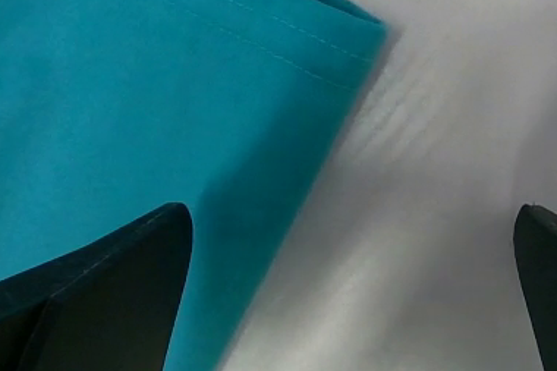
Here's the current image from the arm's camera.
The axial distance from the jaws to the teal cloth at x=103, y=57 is 1.7 in.
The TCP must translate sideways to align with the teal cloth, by 2.7 in to the left.
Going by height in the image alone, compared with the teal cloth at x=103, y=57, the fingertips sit lower.
